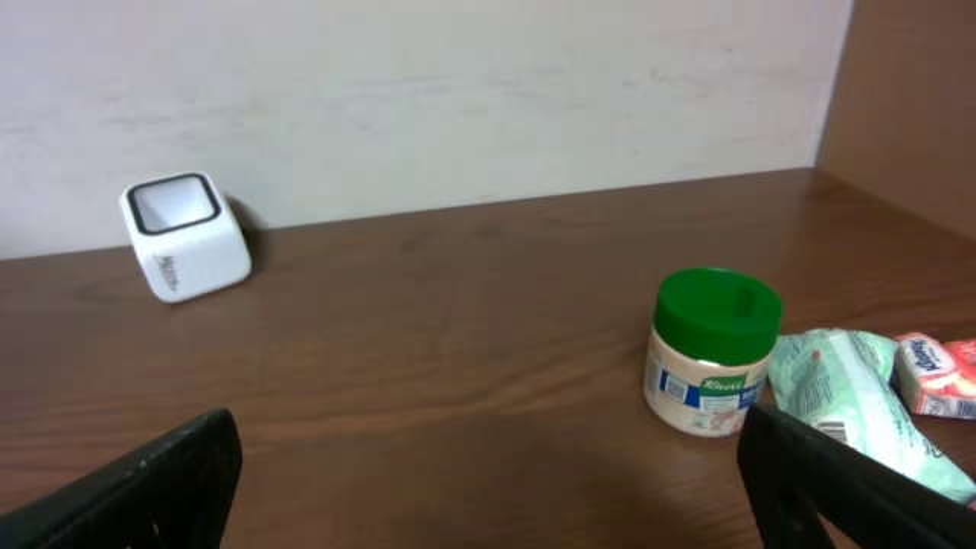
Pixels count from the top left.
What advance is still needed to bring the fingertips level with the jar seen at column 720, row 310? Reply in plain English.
Something like 6.3 inches.
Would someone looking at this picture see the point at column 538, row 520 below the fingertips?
Yes.
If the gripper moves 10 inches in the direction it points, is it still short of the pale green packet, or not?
No
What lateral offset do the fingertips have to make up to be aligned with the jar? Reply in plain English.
Probably 4.9 inches to the right.
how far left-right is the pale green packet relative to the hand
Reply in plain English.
For the pale green packet: 8.1 inches to the right.
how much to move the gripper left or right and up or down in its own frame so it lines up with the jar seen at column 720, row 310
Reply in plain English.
To line the gripper up with the jar seen at column 720, row 310 in its own frame, it should move 4.9 inches to the right and 2.2 inches down.
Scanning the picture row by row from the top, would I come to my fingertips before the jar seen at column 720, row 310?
No.
